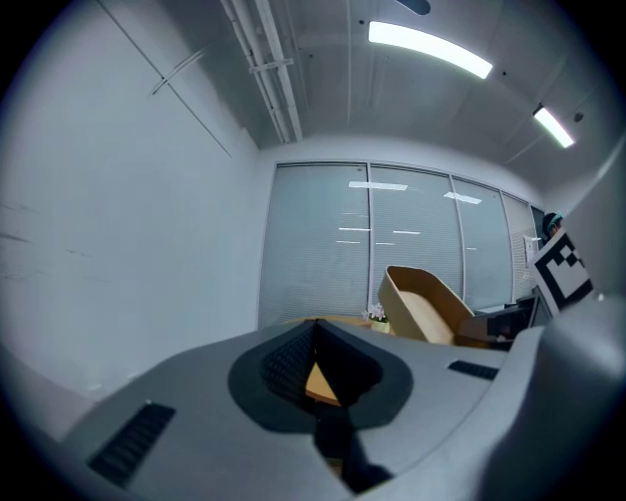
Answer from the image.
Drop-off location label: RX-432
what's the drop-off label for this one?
The drop-off label is RX-432.
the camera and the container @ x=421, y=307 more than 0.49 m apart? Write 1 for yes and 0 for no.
0
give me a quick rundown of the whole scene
A wide-angle view from a gripper in an indoor room with pale walls and long ceiling lights. Grey gripper parts with a black textured centre fill the foreground. Behind them are a tilted tan bin, a small plant with pale flowers, and glass partitions with blinds.
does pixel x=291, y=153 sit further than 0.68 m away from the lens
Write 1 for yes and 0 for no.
1
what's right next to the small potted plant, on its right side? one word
Bin
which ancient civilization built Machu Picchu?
The Inca
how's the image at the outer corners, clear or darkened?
Darkened, with heavy vignetting
